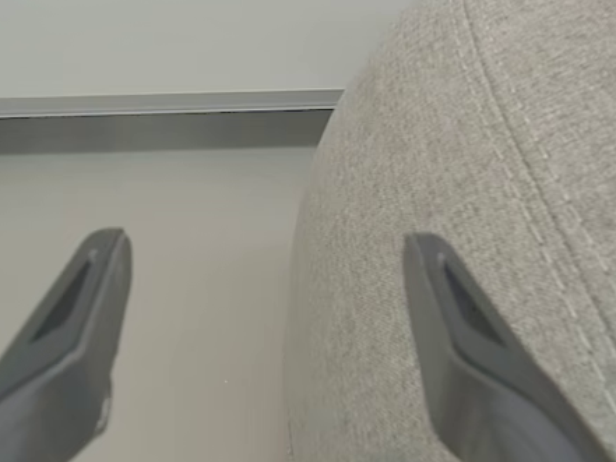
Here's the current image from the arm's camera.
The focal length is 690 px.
Nearer to camera: pixel (454, 433), or pixel (401, 208)? Answer: pixel (454, 433)
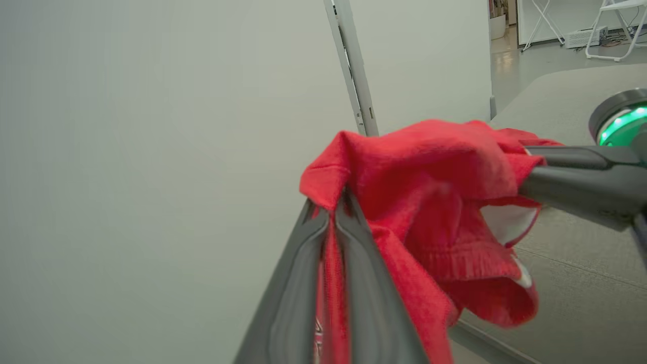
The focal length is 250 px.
Nearer to camera: pixel (96, 247), or pixel (266, 104)? Answer: pixel (96, 247)
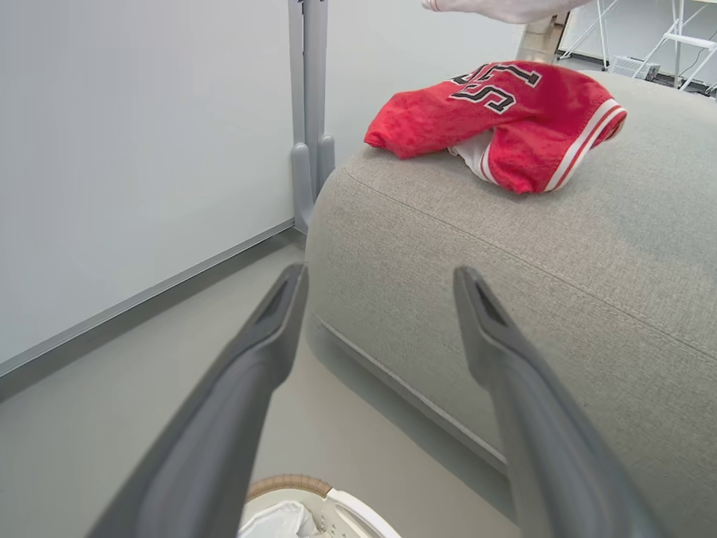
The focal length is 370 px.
Nearer to camera: pixel (183, 72), or pixel (556, 127)? Answer: pixel (556, 127)
